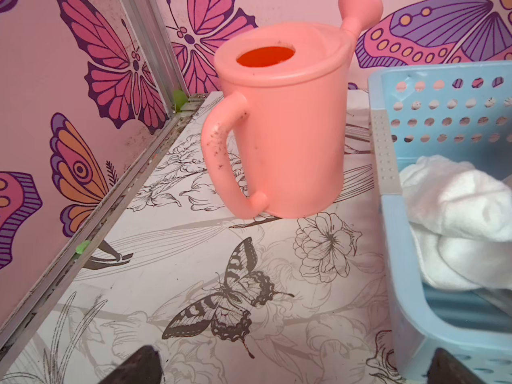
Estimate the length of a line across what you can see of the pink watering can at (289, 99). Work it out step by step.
Physical size ≈ 8.8 cm
Opposite edges: (220, 83), (345, 112)
Size in the image = sqrt((345 - 220)^2 + (112 - 83)^2) = 128 px
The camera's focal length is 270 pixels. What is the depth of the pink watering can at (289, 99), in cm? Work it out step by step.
Distance from the camera = focal length * physical size / size in the image = 270 * 8.8 / 128 = 18.6 cm
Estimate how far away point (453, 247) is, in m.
0.16
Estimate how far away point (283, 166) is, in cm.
20.1
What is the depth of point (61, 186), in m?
0.30
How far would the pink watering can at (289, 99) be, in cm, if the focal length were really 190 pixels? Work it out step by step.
Distance from the camera = focal length * physical size / size in the image = 190 * 8.8 / 128 = 13.1 cm
